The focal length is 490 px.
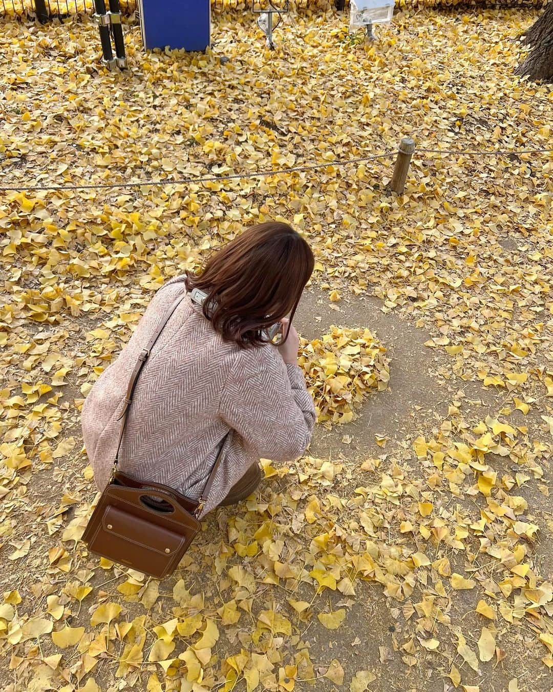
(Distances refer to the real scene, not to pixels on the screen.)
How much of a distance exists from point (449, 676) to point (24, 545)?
1.84 meters

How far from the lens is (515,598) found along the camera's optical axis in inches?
86.8

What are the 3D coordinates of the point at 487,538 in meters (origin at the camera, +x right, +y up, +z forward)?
(1.02, -0.94, 2.39)

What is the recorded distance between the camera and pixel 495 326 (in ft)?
11.7

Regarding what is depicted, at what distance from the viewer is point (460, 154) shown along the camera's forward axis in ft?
16.7

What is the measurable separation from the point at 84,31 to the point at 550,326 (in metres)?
5.78

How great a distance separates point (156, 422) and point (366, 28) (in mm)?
6766

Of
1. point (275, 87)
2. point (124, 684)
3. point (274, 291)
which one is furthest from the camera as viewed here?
point (275, 87)

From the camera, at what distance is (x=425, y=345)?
11.2 ft

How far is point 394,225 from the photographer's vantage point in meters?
4.34

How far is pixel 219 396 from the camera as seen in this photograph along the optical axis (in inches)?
58.8

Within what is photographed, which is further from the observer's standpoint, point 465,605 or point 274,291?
point 465,605

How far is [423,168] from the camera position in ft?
15.9

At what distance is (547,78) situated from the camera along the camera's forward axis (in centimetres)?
623

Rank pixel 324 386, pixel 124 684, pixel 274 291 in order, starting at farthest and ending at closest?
pixel 324 386
pixel 124 684
pixel 274 291

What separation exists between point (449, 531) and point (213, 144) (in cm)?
371

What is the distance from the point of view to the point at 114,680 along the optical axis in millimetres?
1812

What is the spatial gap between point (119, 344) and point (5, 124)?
8.86ft

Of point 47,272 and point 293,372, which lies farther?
point 47,272

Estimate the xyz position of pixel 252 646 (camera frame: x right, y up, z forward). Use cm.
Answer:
(-9, -118, 194)

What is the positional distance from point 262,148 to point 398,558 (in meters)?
3.78

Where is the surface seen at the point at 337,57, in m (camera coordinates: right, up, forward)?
(0.77, 3.62, 6.18)

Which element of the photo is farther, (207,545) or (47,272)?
(47,272)
